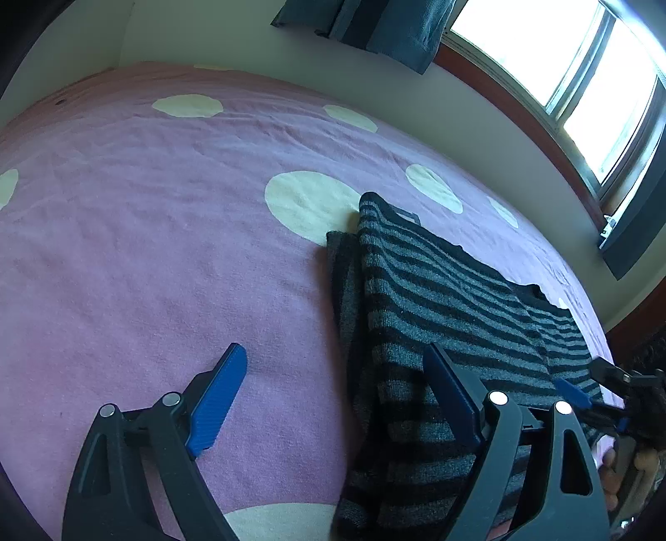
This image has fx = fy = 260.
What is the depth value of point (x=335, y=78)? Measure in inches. Looks like 18.6 in.
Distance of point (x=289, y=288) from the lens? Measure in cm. 14.7 cm or so.
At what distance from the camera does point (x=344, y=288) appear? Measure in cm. About 14.9 cm from the camera.
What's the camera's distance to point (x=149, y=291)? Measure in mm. 112 mm.
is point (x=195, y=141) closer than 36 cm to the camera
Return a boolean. True
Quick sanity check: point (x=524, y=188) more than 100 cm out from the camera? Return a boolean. False
